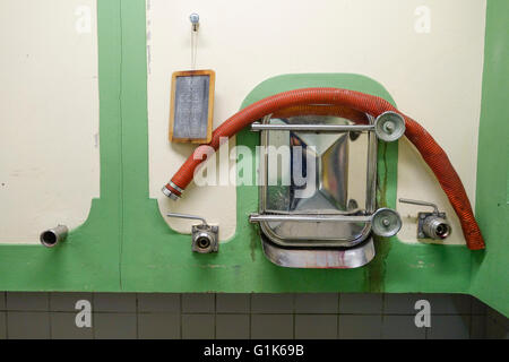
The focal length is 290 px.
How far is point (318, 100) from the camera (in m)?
1.028
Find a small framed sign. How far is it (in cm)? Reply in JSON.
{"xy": [191, 106], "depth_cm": 106.0}
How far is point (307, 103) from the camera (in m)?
1.041
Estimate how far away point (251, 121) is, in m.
1.047
